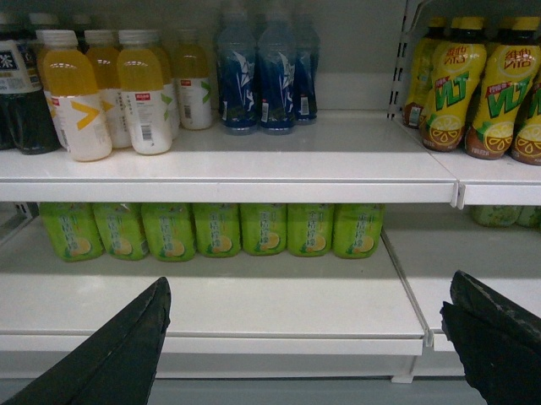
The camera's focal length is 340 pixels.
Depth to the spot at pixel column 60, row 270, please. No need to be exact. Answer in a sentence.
The spot at pixel column 60, row 270 appears at a camera distance of 28 inches.
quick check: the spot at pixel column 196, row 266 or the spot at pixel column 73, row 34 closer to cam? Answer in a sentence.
Of the spot at pixel column 196, row 266 and the spot at pixel column 73, row 34, the camera is closer to the spot at pixel column 73, row 34.
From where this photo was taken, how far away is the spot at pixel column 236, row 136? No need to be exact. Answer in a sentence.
The camera's distance to the spot at pixel column 236, row 136 comes out to 26 inches.
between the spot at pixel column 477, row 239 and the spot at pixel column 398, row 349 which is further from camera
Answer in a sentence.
When the spot at pixel column 477, row 239 and the spot at pixel column 398, row 349 are compared by camera distance, the farther is the spot at pixel column 477, row 239.
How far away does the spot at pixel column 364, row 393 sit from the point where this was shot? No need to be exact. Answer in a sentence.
In this image, the depth of the spot at pixel column 364, row 393 is roughly 26 inches.
